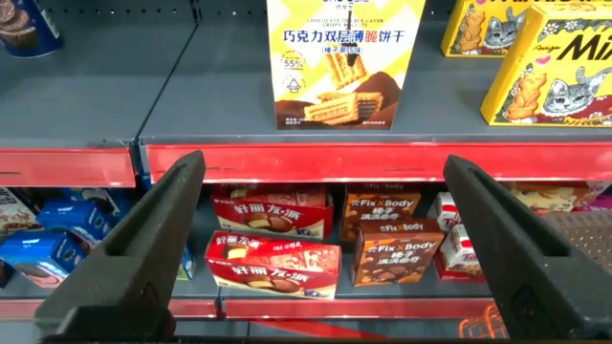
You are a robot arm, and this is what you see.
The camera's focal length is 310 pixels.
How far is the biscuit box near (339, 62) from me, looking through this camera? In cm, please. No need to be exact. 24cm from the camera.
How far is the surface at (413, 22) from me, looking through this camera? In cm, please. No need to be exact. 22cm from the camera.
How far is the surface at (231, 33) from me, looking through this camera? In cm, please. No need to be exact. 44cm from the camera.
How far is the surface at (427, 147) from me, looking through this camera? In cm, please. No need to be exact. 28cm from the camera.
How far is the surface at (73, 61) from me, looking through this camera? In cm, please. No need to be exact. 39cm from the camera.
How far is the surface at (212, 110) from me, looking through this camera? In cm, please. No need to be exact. 31cm from the camera.
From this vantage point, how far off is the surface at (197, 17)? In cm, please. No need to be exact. The depth is 47cm.
